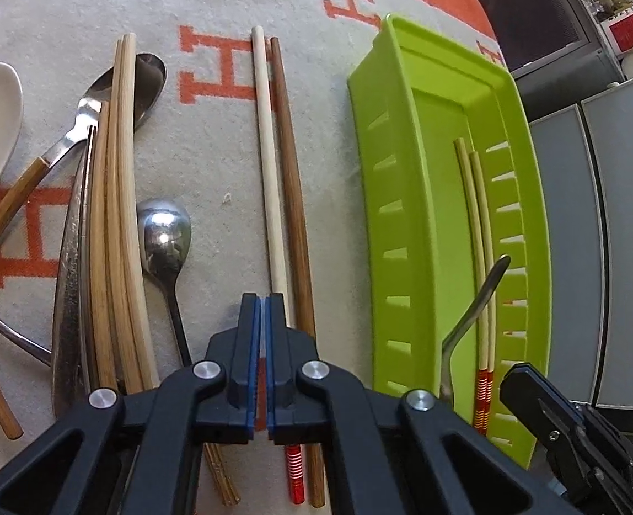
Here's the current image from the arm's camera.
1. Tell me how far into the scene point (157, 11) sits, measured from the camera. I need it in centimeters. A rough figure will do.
12 centimeters
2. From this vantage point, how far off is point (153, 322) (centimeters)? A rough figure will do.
12 centimeters
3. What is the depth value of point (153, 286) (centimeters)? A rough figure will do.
12 centimeters
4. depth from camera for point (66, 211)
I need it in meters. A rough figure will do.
0.10 meters
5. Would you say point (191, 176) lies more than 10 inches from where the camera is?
no
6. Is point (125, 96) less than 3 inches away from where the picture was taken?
no
